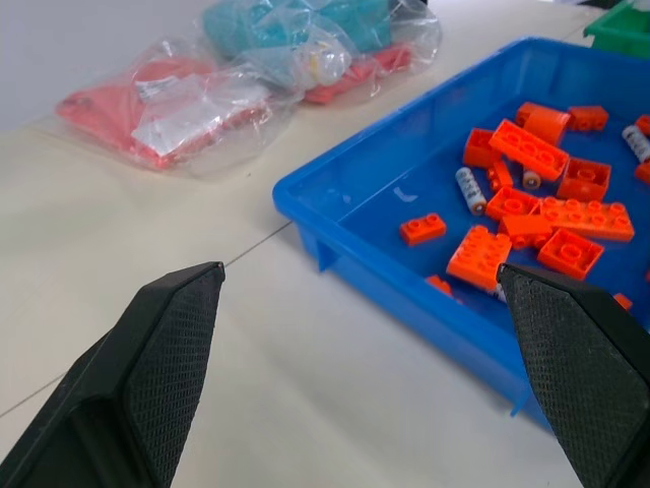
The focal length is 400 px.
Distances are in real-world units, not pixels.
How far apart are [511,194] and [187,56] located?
1.305ft

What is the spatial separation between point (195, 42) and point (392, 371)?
48.0 cm

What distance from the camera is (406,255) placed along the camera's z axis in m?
0.278

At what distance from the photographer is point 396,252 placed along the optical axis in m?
0.281

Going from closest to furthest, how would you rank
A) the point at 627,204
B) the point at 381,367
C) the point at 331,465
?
the point at 331,465 < the point at 381,367 < the point at 627,204

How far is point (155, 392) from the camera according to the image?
0.212ft

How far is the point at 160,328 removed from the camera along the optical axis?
67mm

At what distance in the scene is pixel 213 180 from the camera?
36.8 cm

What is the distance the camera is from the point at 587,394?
6.8 centimetres

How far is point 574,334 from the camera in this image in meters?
0.071

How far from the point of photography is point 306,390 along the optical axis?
0.221m

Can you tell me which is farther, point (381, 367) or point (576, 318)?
point (381, 367)

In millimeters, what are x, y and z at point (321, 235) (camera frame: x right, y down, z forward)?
(-3, -7, 229)

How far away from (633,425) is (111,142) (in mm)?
444

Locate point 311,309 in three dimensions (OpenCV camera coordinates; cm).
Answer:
(-1.0, 4.0, 25.8)

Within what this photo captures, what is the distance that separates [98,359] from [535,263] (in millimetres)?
266

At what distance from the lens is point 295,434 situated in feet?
0.673

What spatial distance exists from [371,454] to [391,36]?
1.470ft

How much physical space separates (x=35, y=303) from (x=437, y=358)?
277mm

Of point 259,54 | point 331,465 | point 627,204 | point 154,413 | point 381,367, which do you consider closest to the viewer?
point 154,413

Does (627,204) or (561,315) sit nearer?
(561,315)

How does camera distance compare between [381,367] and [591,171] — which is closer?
[381,367]

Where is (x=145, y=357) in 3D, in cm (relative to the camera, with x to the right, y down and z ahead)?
(-2.8, 1.7, 6.2)
